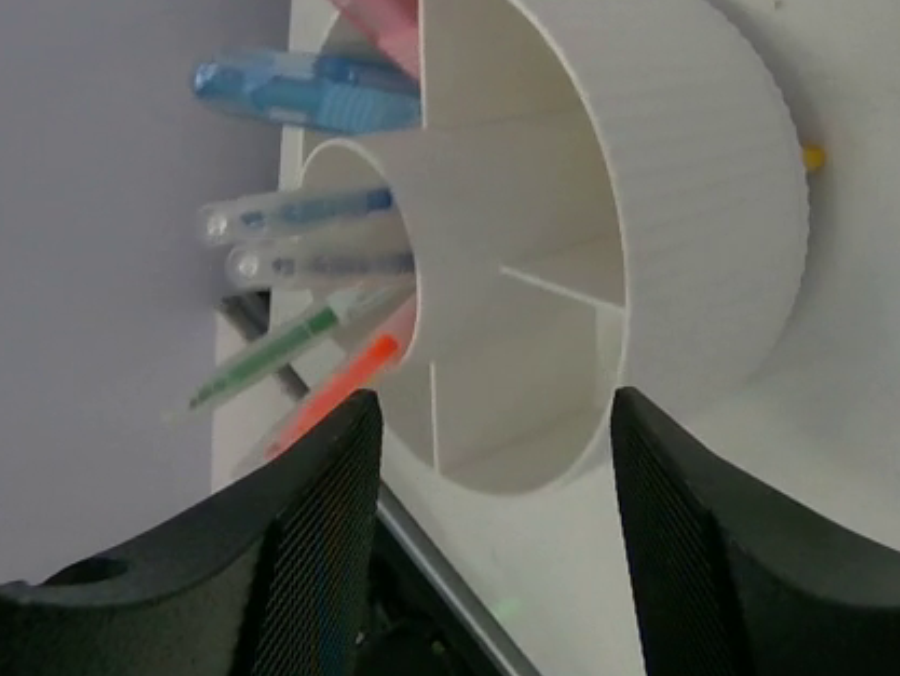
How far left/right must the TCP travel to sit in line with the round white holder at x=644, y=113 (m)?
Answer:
Looks like 0.032 meters right.
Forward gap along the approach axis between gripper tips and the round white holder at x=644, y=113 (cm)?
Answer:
6.6 centimeters forward.
